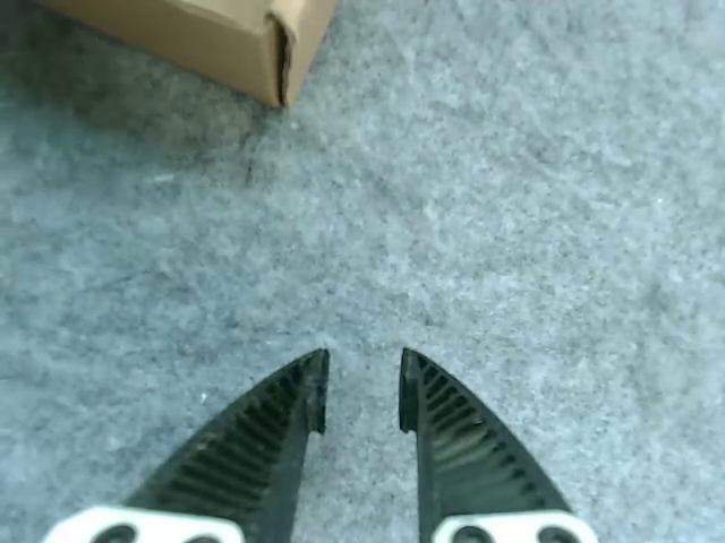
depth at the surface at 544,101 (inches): 5.9
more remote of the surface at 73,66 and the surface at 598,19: surface at 598,19
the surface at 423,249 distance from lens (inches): 5.5
